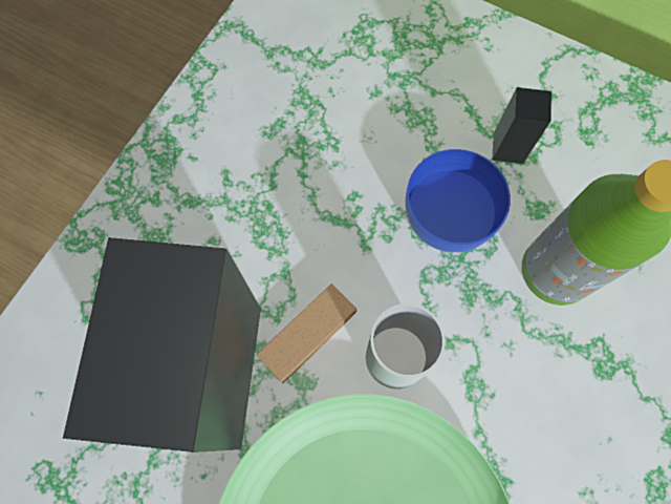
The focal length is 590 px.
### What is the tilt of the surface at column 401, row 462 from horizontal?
0°

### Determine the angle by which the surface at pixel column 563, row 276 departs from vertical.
0°

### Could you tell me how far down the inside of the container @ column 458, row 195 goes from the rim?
3 cm

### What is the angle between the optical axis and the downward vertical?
18°

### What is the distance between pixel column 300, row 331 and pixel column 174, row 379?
18 cm

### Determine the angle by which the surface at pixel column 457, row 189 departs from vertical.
90°

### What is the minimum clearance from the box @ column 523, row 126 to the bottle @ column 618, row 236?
8 cm

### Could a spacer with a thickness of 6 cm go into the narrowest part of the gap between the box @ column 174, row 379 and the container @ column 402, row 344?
Yes

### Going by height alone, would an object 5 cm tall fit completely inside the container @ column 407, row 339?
Yes

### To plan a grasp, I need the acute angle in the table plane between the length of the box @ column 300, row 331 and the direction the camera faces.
47°

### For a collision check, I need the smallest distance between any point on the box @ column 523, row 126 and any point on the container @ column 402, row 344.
19 cm

